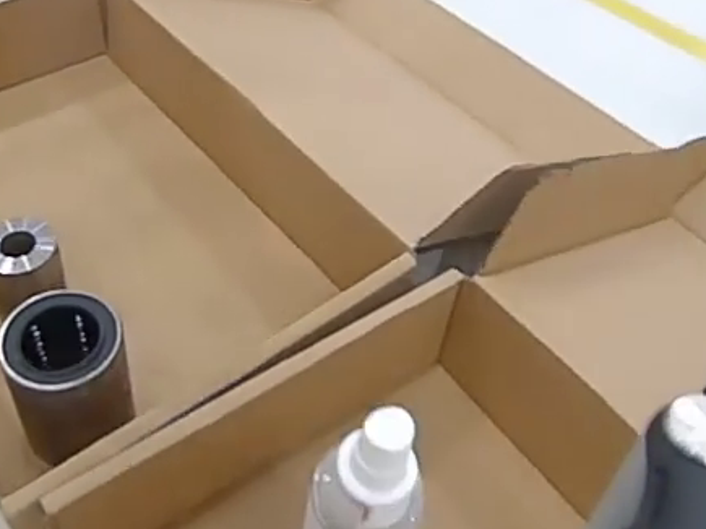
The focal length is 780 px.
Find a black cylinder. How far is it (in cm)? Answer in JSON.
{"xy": [62, 375], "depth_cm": 31.1}
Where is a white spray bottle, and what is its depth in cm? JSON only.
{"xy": [356, 520], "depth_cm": 24.9}
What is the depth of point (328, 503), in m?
0.253
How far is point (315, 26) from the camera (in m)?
0.598
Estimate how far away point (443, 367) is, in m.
0.400
